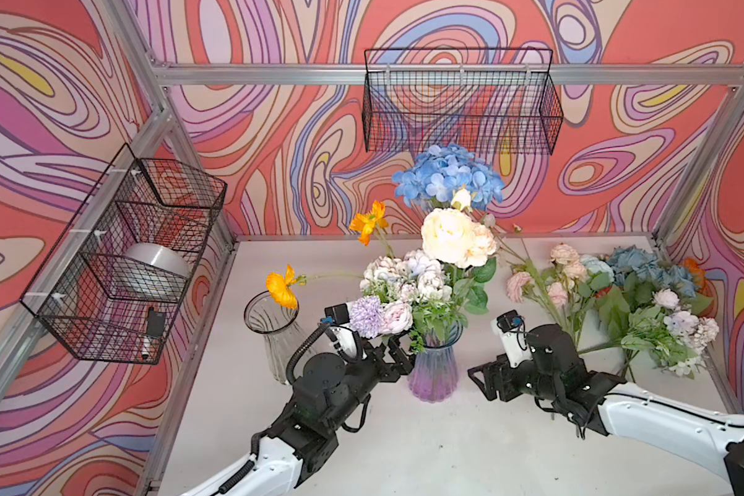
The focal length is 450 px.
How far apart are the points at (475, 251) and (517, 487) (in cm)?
46.1
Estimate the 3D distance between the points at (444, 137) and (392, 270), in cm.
48.5
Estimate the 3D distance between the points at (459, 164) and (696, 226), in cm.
77.6
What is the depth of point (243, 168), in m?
1.114
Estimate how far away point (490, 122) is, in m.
1.051
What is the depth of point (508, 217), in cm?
124.5
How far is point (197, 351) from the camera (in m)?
1.060
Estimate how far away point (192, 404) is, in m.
0.938
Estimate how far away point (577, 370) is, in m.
0.690
